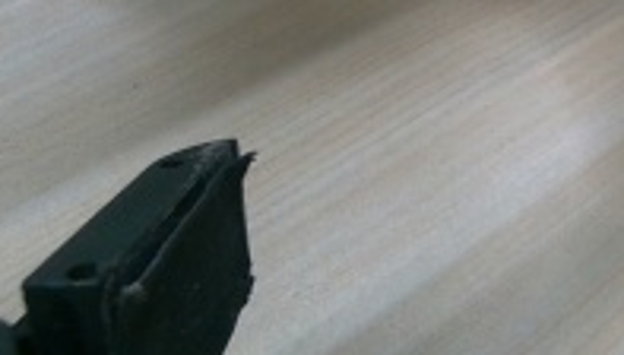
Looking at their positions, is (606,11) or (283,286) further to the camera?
(606,11)

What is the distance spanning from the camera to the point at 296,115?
0.151 m

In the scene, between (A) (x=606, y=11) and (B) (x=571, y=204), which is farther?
(A) (x=606, y=11)

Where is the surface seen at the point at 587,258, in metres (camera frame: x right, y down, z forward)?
(0.054, 0.016, 0.129)

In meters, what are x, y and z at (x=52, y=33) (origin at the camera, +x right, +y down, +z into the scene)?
(-0.058, -0.033, 0.168)

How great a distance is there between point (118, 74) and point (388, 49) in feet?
0.197

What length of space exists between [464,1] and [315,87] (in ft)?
0.145

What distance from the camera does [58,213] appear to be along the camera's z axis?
145 mm

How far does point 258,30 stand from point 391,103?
0.122 ft

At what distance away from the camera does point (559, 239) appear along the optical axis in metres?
0.132

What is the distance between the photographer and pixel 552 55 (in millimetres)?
154

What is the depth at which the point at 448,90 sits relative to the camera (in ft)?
0.496

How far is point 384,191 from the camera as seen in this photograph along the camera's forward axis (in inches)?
5.52

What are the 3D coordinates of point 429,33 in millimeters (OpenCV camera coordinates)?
(28, -34, 159)

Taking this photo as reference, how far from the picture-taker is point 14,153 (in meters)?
0.153

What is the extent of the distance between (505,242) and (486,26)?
0.184ft

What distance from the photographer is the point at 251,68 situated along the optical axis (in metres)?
0.159

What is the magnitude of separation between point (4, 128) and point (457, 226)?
3.78 inches

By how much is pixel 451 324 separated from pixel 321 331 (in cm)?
2.4

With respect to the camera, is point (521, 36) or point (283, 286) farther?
point (521, 36)

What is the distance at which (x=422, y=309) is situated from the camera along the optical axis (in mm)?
128
